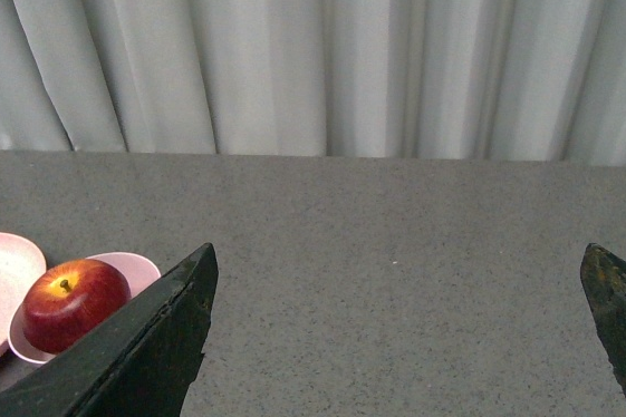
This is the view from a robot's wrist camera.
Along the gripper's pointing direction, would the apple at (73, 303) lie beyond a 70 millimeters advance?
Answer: yes
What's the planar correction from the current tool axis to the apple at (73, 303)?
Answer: left: 23.1 centimeters, down: 20.7 centimeters
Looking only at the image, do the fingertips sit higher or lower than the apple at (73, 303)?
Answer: higher
